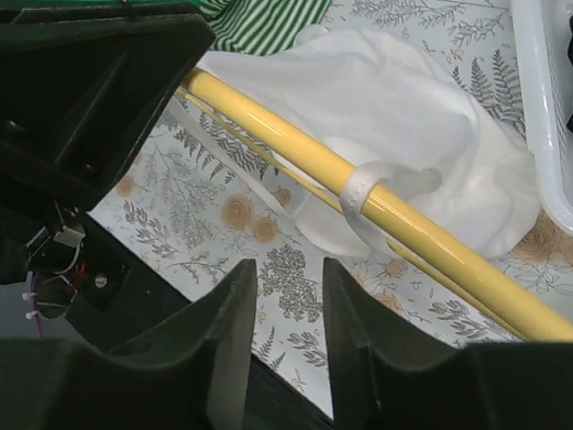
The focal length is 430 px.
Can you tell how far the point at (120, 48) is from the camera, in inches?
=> ~6.0 inches
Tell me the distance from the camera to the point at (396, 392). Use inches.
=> ~1.8 inches
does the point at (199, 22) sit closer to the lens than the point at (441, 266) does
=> No
